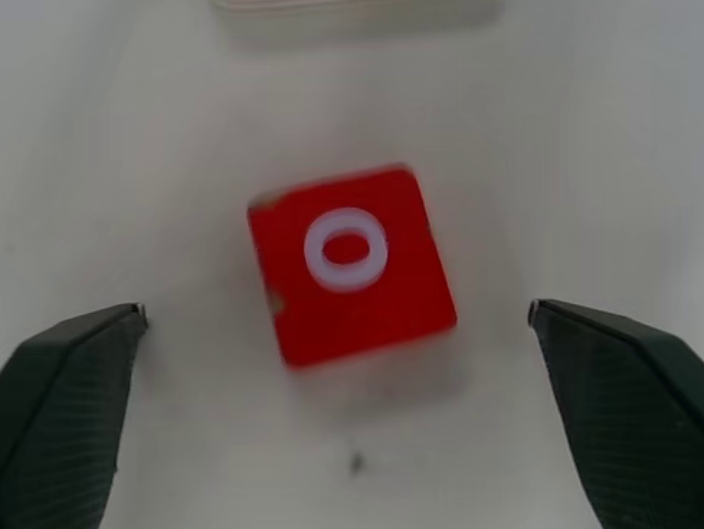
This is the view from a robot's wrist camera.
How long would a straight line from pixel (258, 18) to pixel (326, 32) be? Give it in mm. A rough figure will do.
~14 millimeters
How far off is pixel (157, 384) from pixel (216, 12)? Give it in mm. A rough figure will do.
~74 millimeters
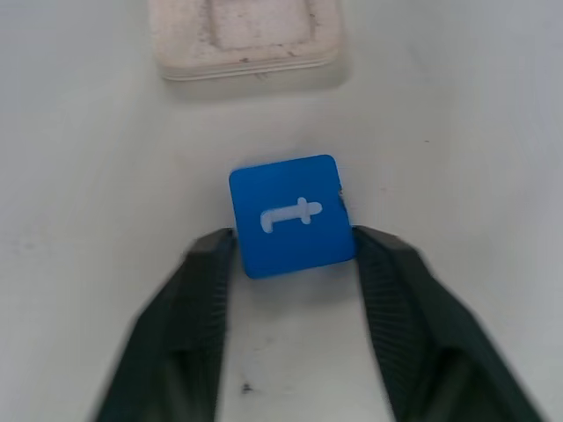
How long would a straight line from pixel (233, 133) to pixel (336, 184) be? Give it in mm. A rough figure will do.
~36 millimeters
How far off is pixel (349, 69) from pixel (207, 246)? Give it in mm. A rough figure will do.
~74 millimeters
